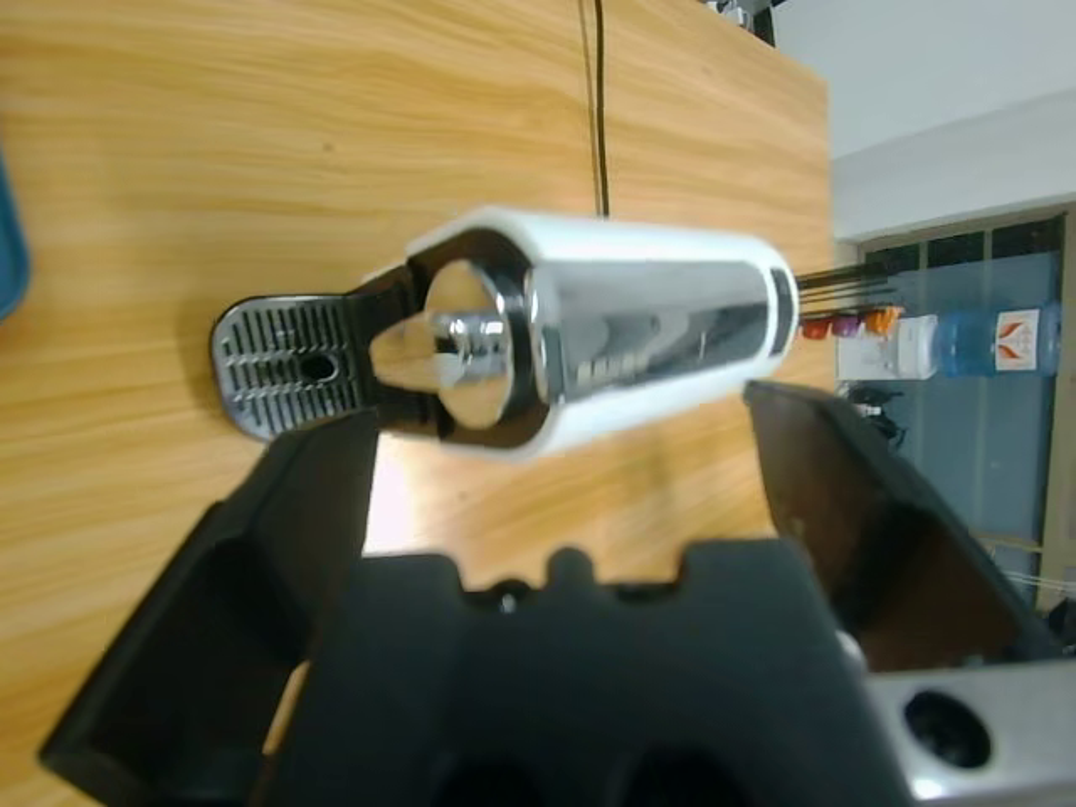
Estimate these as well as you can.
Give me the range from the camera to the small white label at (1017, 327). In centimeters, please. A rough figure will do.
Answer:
Approx. 192 centimeters
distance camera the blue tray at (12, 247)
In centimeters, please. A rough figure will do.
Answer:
Approx. 22 centimeters
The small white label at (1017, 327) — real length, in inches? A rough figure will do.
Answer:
Approx. 9 inches
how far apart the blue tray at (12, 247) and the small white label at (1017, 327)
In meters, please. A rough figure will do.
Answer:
Approx. 2.71 meters
